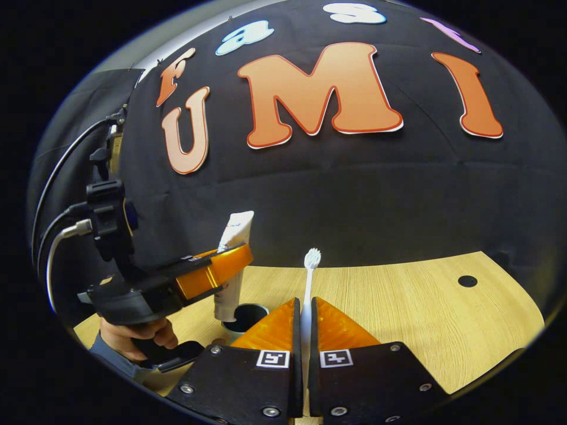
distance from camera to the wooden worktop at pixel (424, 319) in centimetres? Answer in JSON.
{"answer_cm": 21.1}

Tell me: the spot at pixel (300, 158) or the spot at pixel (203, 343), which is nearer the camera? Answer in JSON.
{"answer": "spot at pixel (203, 343)"}

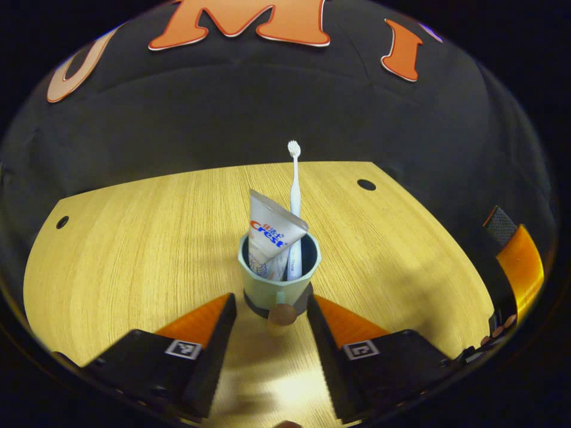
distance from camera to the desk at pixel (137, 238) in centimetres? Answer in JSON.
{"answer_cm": 25.4}

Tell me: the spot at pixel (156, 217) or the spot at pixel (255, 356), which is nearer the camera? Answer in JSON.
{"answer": "spot at pixel (255, 356)"}

